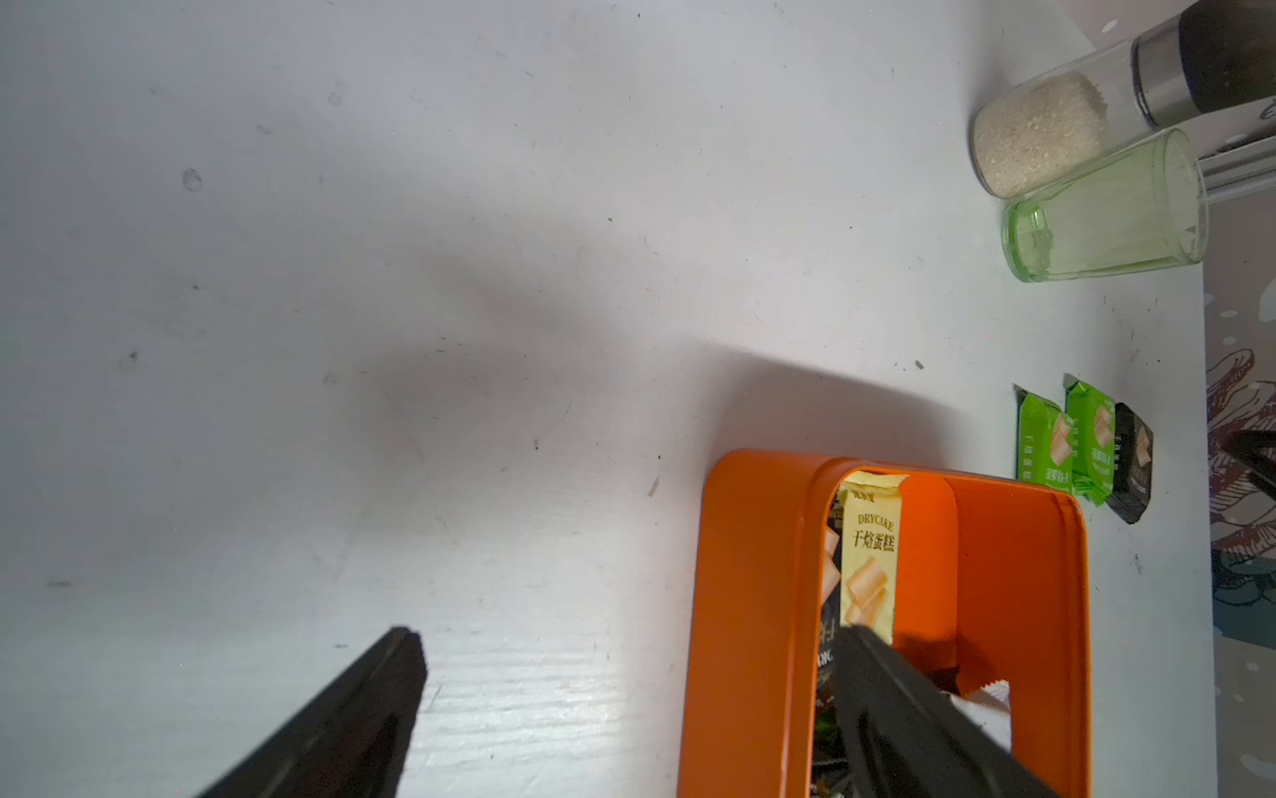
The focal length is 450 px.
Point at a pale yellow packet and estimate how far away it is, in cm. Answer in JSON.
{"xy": [870, 497], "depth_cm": 20.9}
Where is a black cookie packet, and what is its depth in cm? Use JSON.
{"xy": [1132, 480], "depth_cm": 34.9}
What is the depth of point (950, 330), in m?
0.279
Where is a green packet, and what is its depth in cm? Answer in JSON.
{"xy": [1092, 408], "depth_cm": 32.9}
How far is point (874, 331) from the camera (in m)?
0.246
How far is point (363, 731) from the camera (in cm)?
7.4
